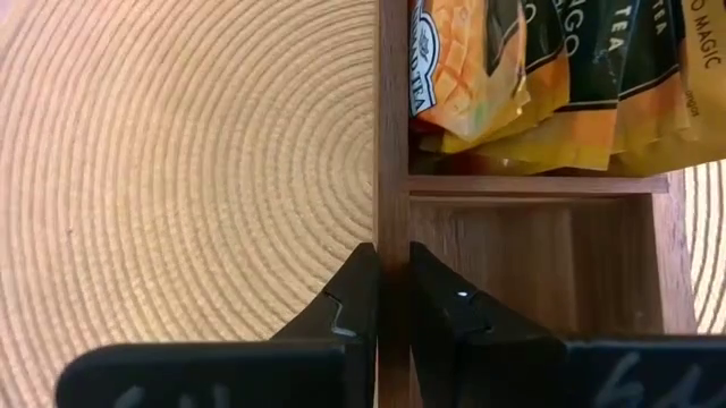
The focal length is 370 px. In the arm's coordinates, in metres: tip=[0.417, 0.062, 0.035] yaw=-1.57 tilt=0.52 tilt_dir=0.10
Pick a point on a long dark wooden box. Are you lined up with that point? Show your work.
Long dark wooden box: at (391, 204)
Spot straight below the gripper: (393, 262)
Error right in the picture ~ -0.001 m
Error up in the picture ~ 0.016 m
Picture right, in the arm's axes = (cos(yaw), sin(yaw)) = (cos(-1.57), sin(-1.57)) = (0.001, -1.000)
Picture up, in the arm's axes = (-sin(yaw), cos(yaw)) = (1.000, 0.001)
Move = error right * picture right + error up * picture up = -0.001 * (0.001, -1.000) + 0.016 * (1.000, 0.001) = (0.016, 0.001) m
New position = tip + move = (0.417, 0.062) + (0.016, 0.001) = (0.433, 0.063) m
Distance to move = sqrt(0.016**2 + 0.001**2) = 0.016 m
Lined up (within 0.02 m)? 0.016 < 0.02, so yes
